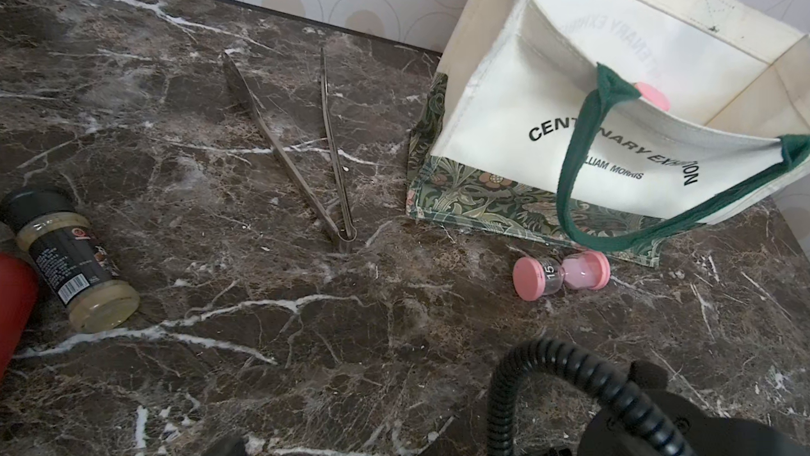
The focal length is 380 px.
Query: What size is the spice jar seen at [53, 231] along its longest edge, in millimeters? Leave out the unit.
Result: 113
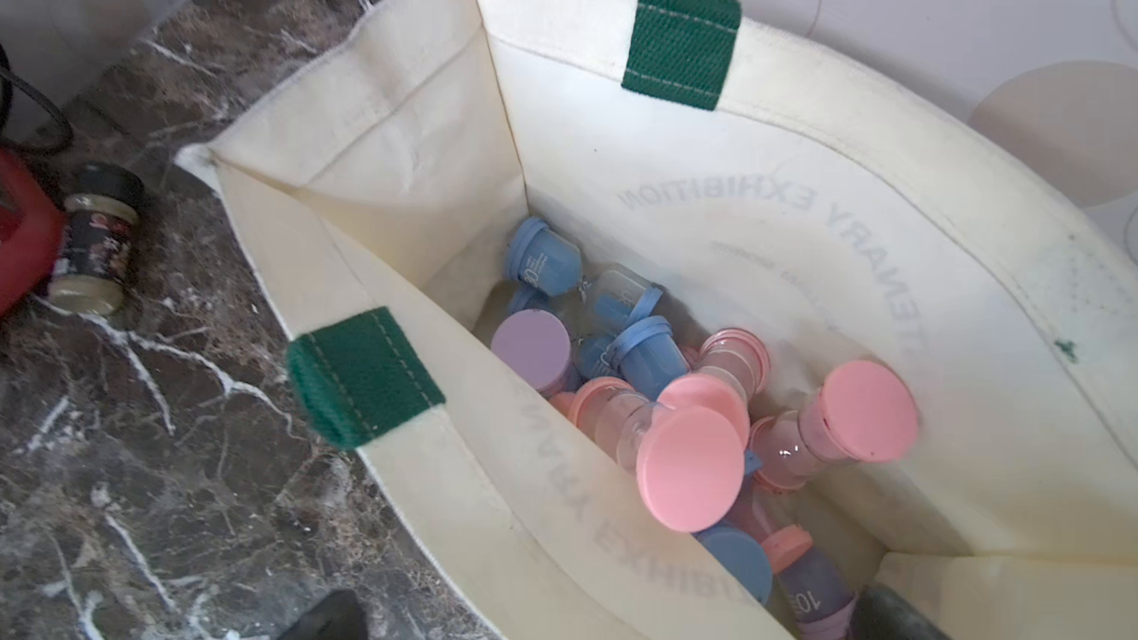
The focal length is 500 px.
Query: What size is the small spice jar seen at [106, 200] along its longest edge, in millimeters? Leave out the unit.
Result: 111
